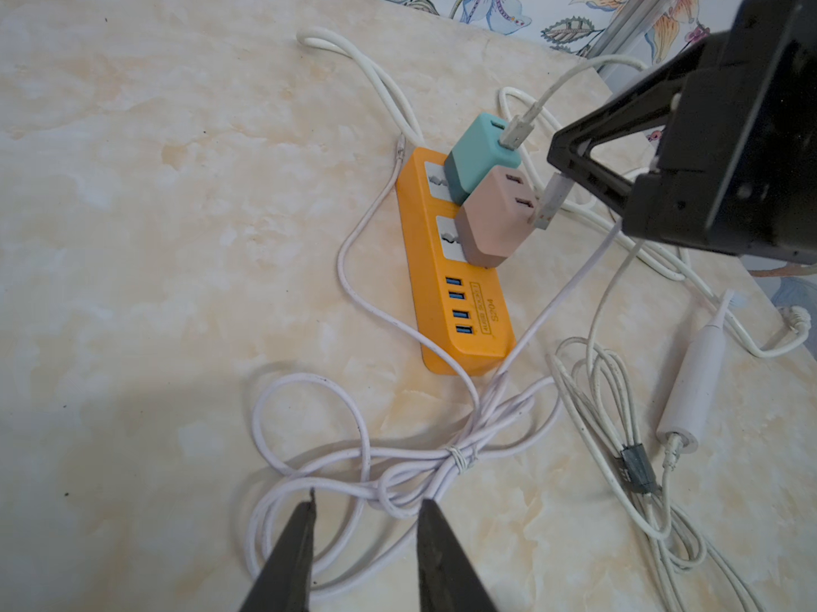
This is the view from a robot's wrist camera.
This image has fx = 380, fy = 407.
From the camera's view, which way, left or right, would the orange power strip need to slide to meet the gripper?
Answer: left
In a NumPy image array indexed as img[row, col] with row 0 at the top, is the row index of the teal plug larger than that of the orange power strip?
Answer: no
